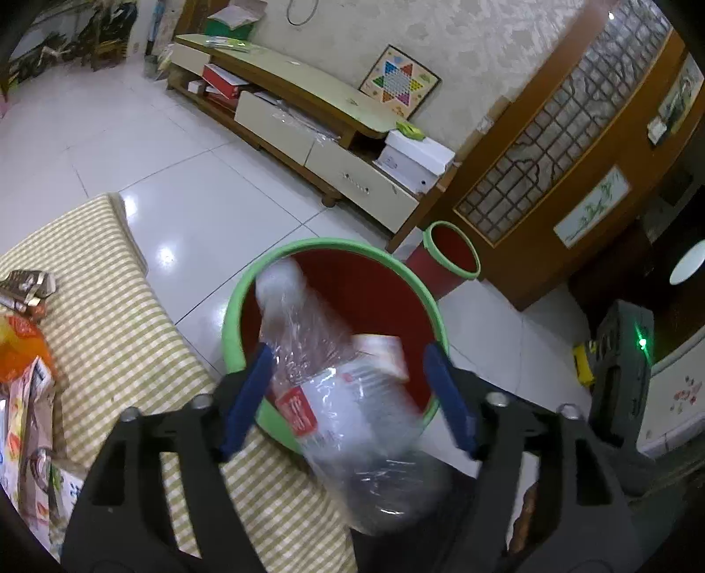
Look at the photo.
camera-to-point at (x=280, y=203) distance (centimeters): 101.2
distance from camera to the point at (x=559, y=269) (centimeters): 110.8
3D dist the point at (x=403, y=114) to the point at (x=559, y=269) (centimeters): 109.8
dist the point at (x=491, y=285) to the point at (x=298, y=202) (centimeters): 109.3
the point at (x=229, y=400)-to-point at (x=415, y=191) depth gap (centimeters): 88.7
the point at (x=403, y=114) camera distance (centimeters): 108.3
